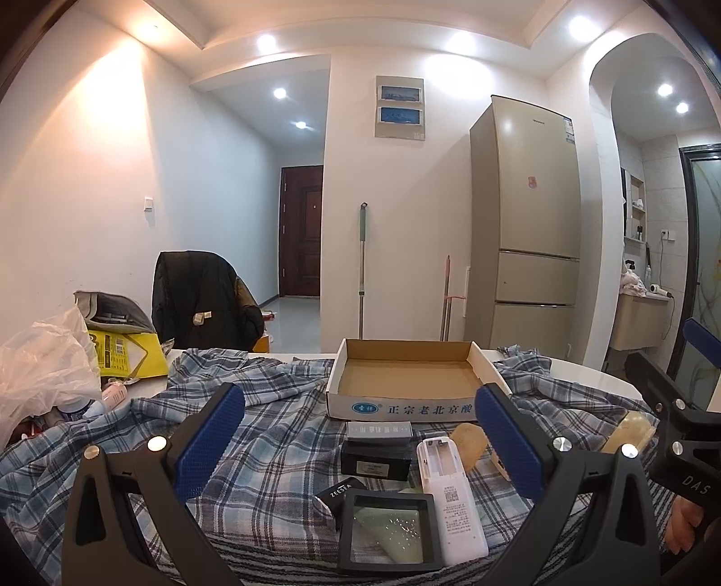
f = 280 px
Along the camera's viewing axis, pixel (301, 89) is 6.6 feet out.
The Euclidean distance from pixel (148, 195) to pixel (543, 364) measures 7.5 feet.
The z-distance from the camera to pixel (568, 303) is 3.9 feet.
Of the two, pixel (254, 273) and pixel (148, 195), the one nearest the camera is pixel (148, 195).
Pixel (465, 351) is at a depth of 1.6 feet.
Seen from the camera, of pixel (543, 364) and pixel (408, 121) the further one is pixel (408, 121).
